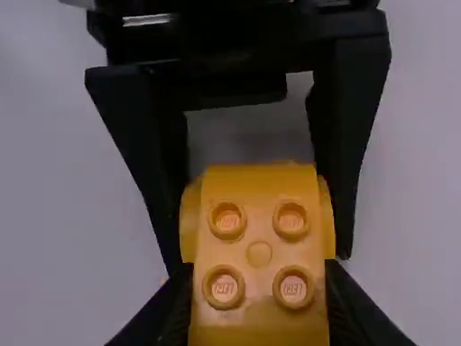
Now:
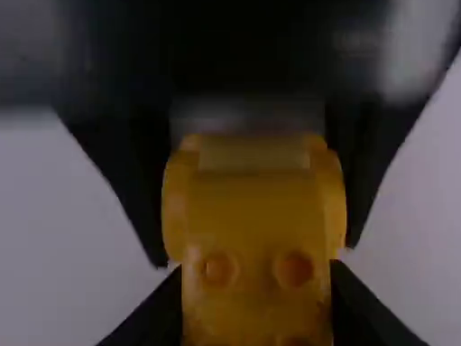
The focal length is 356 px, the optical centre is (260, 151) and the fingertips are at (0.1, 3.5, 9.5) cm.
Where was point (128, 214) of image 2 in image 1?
[151, 221]
